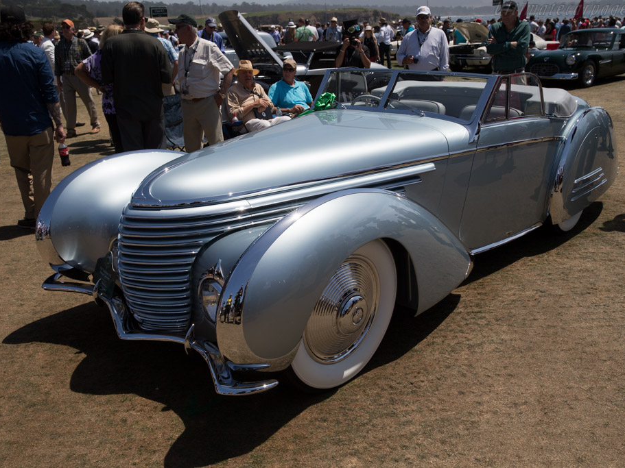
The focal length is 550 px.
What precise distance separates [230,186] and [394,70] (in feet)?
6.01

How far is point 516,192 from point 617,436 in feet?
6.37

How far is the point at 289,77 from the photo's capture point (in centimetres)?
642

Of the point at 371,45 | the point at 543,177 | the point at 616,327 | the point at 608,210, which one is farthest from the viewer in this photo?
the point at 371,45

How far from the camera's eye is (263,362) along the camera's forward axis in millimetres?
2345

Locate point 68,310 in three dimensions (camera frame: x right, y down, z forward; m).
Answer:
(-1.71, 0.54, 3.84)

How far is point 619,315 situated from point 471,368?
117 centimetres

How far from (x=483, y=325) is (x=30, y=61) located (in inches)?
177

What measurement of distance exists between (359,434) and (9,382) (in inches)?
75.9

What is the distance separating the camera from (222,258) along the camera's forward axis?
2569 mm

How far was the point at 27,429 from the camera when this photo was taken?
8.46 feet

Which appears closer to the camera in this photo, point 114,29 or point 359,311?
point 359,311

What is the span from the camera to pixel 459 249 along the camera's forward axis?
3.16 m

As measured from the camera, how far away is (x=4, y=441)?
251cm

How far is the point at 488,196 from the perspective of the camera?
3.67 m

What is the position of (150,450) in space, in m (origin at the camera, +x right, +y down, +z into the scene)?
(-0.71, 0.95, 2.42)

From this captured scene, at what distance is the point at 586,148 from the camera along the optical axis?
448 centimetres

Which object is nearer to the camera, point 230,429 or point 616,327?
point 230,429

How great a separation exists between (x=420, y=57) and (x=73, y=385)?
570 centimetres

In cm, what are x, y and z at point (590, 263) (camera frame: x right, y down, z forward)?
(213, 23, 418)

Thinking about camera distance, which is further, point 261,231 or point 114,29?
point 114,29

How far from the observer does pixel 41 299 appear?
13.3ft

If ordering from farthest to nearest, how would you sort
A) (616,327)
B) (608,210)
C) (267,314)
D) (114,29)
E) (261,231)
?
(114,29) → (608,210) → (616,327) → (261,231) → (267,314)
